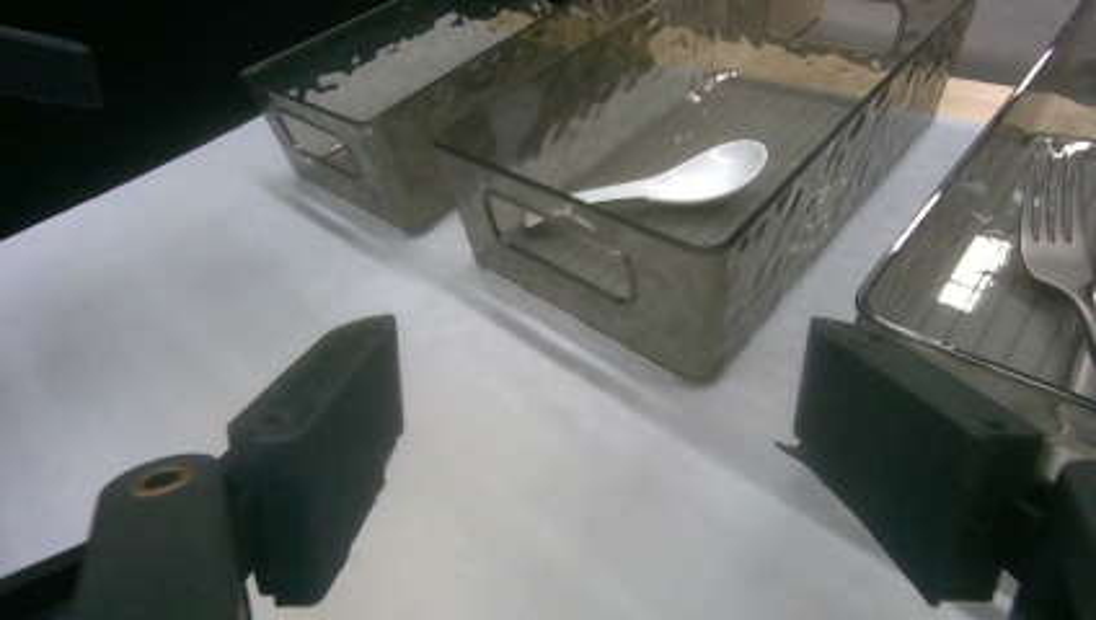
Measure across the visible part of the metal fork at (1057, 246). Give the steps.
Actual span ≈ 2.6 cm
Edges: (1021, 249), (1083, 244)
Span in pixels = √((1083 - 1021)² + (249 - 244)²) = 62 px
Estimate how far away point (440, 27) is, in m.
0.460
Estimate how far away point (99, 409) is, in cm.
27.9
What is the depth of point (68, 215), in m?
0.421
